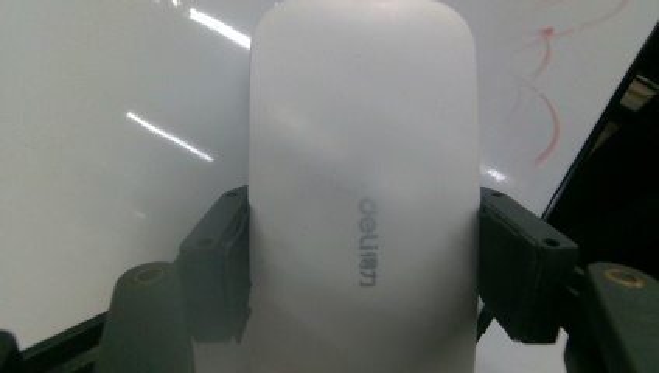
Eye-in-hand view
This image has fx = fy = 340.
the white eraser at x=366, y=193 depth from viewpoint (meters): 0.084
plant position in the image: not in frame
